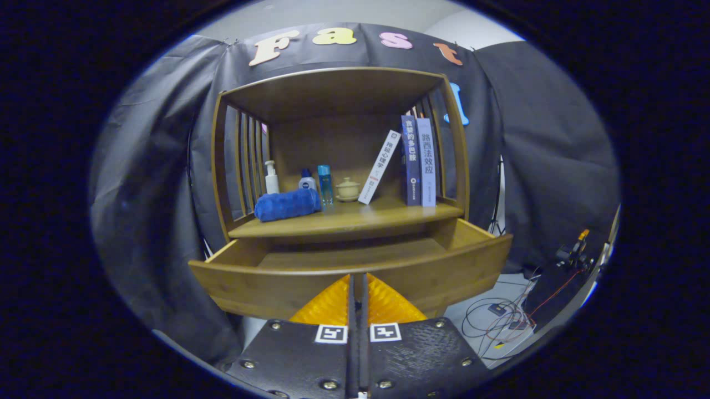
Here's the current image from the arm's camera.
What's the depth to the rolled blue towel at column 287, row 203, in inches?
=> Around 16.7 in.
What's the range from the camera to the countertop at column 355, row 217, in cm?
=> Around 40.4 cm.
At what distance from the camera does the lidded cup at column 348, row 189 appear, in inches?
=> Around 23.0 in.
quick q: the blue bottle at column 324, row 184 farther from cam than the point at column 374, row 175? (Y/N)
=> Y.
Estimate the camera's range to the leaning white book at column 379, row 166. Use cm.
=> Around 50.4 cm.
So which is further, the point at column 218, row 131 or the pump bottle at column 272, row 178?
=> The pump bottle at column 272, row 178.
